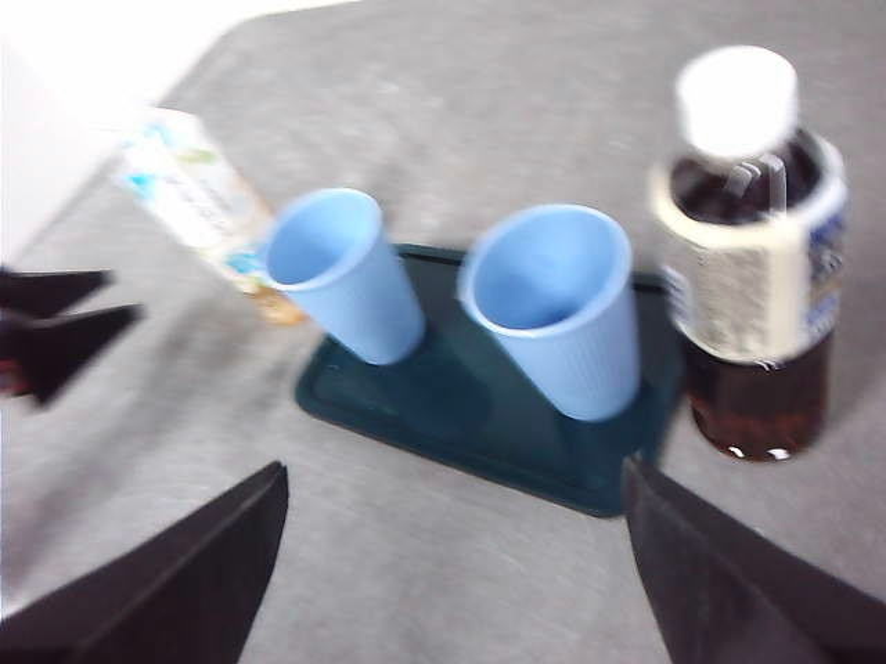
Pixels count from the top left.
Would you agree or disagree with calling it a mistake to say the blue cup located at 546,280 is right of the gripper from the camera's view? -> disagree
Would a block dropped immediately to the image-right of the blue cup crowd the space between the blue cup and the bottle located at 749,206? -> yes
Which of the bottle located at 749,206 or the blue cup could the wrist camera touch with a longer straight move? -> the blue cup
